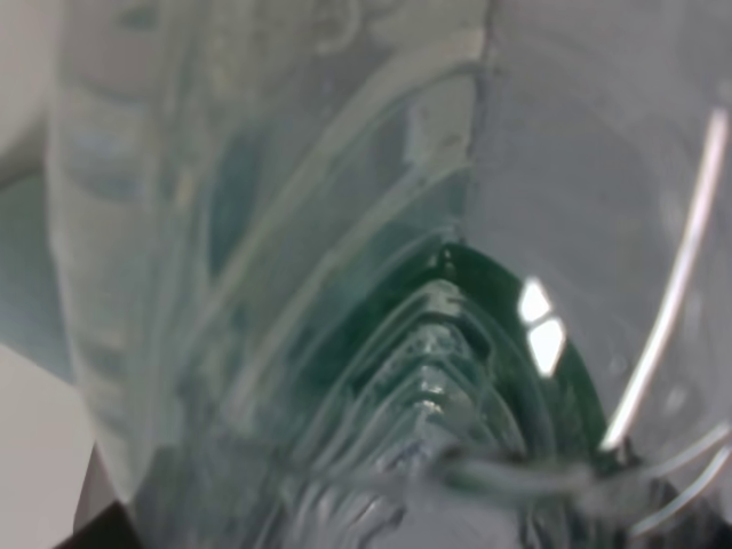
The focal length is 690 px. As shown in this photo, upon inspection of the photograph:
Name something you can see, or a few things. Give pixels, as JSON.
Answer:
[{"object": "bottle", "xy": [344, 287]}]

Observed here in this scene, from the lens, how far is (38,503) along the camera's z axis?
28.5 centimetres
